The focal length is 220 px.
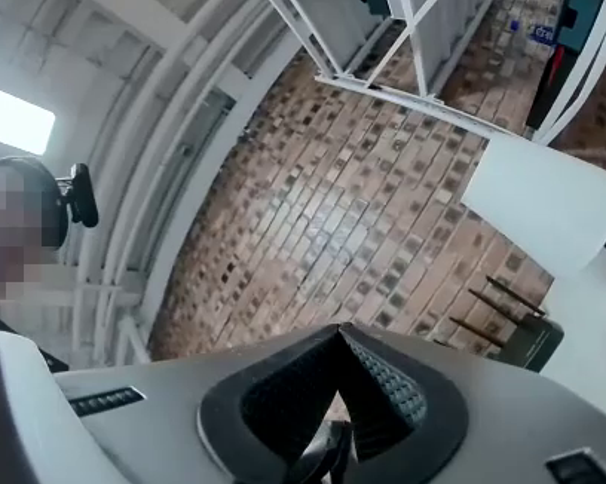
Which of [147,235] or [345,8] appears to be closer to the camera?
[345,8]

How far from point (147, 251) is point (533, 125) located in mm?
3195

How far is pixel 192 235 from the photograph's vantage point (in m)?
1.66

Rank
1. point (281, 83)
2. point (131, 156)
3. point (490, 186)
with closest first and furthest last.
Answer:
point (490, 186) → point (281, 83) → point (131, 156)

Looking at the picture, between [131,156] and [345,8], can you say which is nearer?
[345,8]

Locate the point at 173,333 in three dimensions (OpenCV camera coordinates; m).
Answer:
(-1.075, 0.760, 1.735)

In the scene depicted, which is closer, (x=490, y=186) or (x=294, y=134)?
(x=490, y=186)

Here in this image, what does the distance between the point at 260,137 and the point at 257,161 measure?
0.567ft

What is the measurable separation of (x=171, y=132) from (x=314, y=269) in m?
1.36

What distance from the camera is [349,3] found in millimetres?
724

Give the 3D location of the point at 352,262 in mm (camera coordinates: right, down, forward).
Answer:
(213, 89, 956)

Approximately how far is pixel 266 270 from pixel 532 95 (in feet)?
5.11

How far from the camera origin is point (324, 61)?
0.94 meters

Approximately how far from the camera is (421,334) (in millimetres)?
774

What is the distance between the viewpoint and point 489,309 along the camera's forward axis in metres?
0.64

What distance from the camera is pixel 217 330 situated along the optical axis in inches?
55.67

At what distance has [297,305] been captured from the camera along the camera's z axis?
3.588ft

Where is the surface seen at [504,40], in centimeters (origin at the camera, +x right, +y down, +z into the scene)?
(97.9, -99.5, 57.6)

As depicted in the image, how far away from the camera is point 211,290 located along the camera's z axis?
1.47 m

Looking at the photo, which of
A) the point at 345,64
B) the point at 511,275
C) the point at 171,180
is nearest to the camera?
the point at 511,275

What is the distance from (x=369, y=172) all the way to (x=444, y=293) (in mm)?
600

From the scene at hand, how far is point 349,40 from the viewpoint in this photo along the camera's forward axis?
2.883 feet

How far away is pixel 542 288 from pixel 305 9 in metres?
1.44
